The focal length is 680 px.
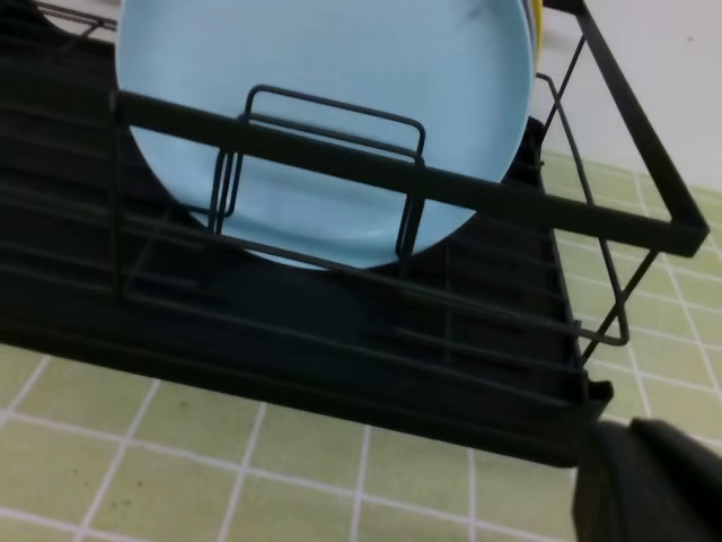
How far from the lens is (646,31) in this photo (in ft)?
1.662

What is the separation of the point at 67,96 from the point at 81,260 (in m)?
0.126

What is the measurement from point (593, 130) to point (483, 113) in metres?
0.267

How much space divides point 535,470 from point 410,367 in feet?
0.245

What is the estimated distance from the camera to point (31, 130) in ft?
1.350

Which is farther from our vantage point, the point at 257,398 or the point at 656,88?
the point at 656,88

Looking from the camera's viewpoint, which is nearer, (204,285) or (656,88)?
(204,285)

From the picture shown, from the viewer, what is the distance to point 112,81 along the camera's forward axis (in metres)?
0.483

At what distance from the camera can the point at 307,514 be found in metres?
0.280

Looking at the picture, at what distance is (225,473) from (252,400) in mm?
42

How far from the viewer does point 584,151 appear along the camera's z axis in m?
0.583

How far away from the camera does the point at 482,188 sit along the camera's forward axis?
0.241 m

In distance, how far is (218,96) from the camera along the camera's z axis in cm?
35.4

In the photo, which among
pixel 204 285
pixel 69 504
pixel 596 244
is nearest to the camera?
pixel 69 504

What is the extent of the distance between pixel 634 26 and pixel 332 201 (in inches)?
11.34

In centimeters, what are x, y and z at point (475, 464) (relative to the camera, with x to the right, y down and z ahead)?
(5.9, 8.0, 31.8)

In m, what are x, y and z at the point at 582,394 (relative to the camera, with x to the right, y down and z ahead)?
(0.113, 0.050, 0.332)

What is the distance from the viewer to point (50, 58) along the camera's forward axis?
19.08 inches

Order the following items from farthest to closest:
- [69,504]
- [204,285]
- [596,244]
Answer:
1. [596,244]
2. [204,285]
3. [69,504]

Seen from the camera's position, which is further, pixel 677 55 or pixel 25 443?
pixel 677 55

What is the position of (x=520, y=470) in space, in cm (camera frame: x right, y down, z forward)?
(8.0, 8.3, 32.1)

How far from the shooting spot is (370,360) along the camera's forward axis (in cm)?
33.4

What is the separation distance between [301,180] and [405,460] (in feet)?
0.531
